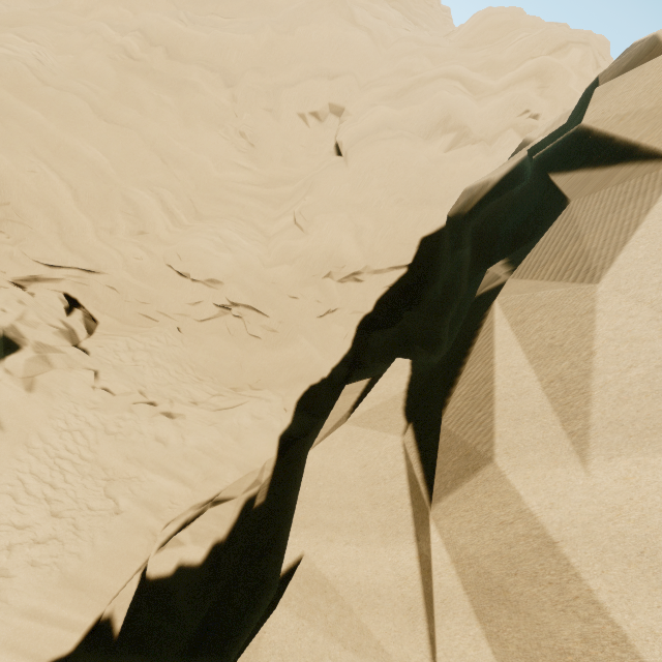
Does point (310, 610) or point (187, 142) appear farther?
point (187, 142)

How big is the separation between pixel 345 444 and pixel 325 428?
0.41 metres

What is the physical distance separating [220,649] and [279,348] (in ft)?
29.4

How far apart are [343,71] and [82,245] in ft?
38.6

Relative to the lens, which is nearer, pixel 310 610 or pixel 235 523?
pixel 310 610

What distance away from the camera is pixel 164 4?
14.5 m

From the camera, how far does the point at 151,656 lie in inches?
242

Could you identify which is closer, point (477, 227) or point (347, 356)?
point (477, 227)

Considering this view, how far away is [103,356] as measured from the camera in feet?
37.4

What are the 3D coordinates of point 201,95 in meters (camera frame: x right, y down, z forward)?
(-5.25, -9.53, 13.40)

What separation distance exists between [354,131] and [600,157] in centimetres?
1091

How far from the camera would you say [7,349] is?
363 inches

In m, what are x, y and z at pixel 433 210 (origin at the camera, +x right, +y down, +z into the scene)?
(3.36, -3.94, 10.81)

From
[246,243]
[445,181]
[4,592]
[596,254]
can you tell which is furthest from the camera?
[246,243]

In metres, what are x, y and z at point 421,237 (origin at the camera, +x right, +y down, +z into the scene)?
(3.02, -3.13, 11.06)

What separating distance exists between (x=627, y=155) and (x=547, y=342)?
67.4 inches

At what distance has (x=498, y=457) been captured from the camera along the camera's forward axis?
5.17 ft

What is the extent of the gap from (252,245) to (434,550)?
482 inches

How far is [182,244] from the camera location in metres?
12.1

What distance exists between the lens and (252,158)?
45.2 feet

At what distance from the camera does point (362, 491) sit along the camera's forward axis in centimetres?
254

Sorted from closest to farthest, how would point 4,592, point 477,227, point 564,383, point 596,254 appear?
point 564,383
point 596,254
point 477,227
point 4,592

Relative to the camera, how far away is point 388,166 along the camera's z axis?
424 inches
